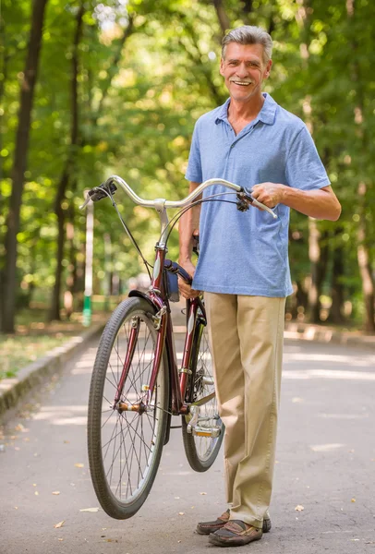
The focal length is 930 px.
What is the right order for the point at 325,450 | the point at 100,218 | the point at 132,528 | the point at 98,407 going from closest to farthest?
the point at 98,407, the point at 132,528, the point at 325,450, the point at 100,218

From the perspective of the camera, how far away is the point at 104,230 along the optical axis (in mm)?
27875

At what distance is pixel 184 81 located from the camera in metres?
31.5

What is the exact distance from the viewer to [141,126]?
80.8 feet

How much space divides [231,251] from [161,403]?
30.8 inches

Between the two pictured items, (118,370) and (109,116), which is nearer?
(118,370)

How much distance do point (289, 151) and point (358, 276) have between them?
24.8 m

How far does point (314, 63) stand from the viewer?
20500 millimetres

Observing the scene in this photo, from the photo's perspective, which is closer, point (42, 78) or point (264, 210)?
point (264, 210)

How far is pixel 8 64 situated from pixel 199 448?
1689cm

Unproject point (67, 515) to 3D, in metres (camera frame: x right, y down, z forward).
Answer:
(-0.57, 1.13, 4.41)

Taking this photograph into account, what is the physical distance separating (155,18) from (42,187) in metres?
6.43

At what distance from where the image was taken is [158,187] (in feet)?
152

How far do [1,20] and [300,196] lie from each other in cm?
1641

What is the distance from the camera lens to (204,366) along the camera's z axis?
4.69 m

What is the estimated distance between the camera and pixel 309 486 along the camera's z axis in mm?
5113

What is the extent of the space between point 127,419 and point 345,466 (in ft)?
7.22

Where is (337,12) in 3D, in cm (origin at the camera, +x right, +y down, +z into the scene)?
(344, -607, 2134)

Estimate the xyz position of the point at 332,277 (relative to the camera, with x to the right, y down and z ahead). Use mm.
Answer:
(4775, 15, 30531)

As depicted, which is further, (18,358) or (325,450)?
(18,358)

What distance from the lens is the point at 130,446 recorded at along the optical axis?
13.2 ft

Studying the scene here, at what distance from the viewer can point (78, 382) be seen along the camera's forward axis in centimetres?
1064

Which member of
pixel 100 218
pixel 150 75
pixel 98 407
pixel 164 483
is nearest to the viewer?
pixel 98 407
